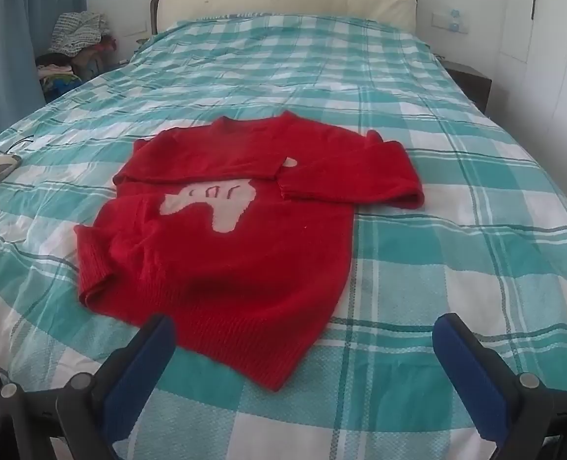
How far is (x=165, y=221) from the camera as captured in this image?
0.339m

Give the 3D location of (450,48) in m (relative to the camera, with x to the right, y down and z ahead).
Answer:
(1.063, -1.181, 1.472)

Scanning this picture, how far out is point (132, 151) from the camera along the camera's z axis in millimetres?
530

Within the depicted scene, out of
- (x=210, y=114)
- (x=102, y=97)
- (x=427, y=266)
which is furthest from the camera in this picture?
(x=102, y=97)

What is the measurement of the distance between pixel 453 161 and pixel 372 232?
23.7 cm

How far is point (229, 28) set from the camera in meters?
1.374

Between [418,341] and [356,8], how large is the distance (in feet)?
5.736

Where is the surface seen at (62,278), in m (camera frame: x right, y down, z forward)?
(-0.268, 0.058, 0.289)

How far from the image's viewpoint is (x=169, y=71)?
1110mm

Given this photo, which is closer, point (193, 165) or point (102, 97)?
point (193, 165)

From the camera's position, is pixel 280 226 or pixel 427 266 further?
pixel 280 226

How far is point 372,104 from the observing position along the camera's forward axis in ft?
2.120

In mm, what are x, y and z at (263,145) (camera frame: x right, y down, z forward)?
(-35, -143, 497)

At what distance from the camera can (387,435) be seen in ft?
0.590

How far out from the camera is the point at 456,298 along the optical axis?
26.0 centimetres

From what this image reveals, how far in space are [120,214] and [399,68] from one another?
3.653 ft

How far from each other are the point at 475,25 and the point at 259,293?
83.37 inches

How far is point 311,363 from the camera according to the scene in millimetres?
229

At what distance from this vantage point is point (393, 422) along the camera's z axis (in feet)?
0.611

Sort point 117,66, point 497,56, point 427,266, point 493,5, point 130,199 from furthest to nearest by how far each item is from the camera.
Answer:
point 117,66 → point 497,56 → point 493,5 → point 130,199 → point 427,266

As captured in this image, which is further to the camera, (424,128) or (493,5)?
(493,5)

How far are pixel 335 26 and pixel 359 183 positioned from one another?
1355 millimetres

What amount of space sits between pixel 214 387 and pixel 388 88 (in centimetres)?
85.2
